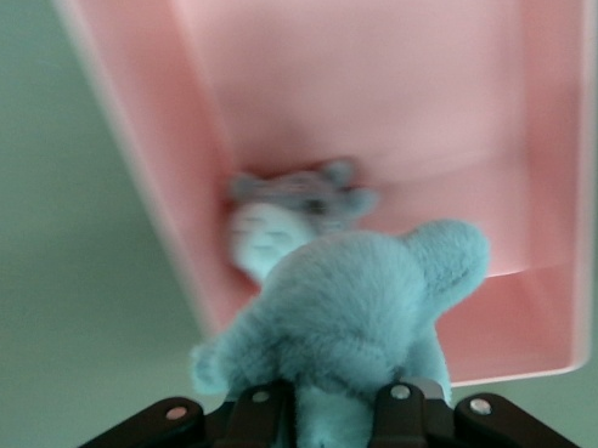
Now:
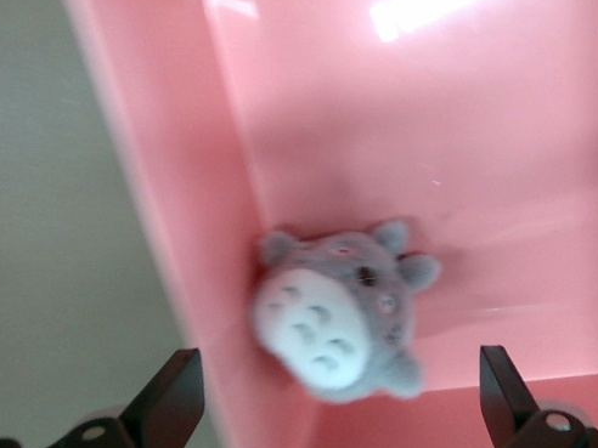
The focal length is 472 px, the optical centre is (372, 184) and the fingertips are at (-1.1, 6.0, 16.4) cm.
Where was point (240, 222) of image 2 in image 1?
[210, 165]
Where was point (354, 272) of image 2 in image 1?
[307, 204]
